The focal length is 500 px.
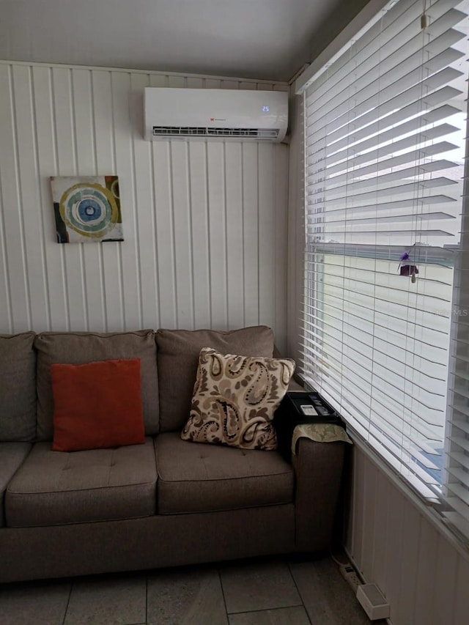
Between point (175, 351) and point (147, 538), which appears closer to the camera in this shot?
point (147, 538)

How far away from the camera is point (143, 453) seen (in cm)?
235

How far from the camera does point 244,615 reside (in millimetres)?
1955

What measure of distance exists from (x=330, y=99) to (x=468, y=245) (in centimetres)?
129

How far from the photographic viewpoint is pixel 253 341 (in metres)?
2.76

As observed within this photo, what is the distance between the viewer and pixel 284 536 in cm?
219

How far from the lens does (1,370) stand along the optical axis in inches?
98.3

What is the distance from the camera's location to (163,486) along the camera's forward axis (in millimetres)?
2094

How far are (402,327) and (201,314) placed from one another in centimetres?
149

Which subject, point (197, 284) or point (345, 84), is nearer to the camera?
point (345, 84)

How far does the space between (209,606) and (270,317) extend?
164cm

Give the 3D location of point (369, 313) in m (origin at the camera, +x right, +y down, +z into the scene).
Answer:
(0.55, 0.00, 2.06)

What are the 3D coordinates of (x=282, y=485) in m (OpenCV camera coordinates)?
(0.21, 0.74, 2.16)

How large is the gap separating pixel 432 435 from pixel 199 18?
1.88 metres

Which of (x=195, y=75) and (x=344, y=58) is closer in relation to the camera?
(x=344, y=58)

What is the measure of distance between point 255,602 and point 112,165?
229cm

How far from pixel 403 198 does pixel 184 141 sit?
5.04 feet

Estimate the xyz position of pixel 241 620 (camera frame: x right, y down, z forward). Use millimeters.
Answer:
(27, 1180, 1929)

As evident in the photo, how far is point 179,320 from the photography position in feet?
9.90

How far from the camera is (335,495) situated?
220cm

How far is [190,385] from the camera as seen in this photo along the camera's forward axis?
8.61 ft
